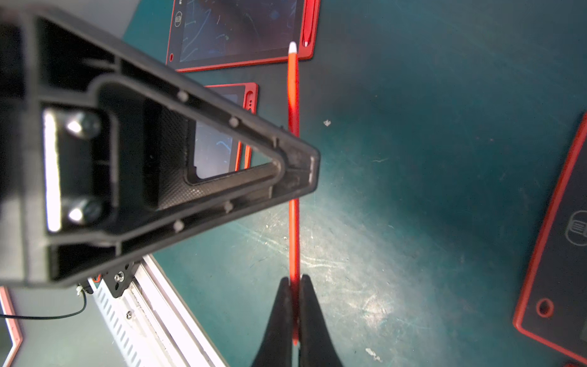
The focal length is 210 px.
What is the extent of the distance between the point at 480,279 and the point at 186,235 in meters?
0.198

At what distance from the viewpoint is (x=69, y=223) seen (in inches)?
2.43

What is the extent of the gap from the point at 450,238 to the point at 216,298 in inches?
9.47

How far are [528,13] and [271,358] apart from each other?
25.6 cm

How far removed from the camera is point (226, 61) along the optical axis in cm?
25.2

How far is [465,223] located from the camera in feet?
0.534

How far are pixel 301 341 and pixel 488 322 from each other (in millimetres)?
168

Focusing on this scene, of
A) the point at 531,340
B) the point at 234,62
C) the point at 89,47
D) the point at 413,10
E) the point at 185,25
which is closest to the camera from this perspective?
the point at 89,47

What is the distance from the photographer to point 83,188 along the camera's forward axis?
6.3cm

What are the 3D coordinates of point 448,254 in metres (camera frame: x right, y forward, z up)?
(0.118, 0.166, -0.050)

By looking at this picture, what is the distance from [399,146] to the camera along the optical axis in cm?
18.0

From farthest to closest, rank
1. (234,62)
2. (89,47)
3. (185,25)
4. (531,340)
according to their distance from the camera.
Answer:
1. (185,25)
2. (234,62)
3. (531,340)
4. (89,47)

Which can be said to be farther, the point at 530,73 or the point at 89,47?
the point at 530,73

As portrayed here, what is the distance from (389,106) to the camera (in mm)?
184

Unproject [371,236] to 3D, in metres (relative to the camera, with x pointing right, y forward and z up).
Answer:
(0.067, 0.188, -0.042)

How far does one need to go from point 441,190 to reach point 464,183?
0.016 meters

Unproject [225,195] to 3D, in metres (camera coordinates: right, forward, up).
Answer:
(-0.026, 0.080, -0.004)

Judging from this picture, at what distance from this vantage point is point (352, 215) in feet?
0.636

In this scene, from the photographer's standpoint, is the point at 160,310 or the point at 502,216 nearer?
the point at 502,216

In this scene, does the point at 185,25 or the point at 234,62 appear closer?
the point at 234,62

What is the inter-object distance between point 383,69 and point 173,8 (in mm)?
313

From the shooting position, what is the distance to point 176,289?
0.274 m

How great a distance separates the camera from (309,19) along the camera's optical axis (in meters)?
0.212
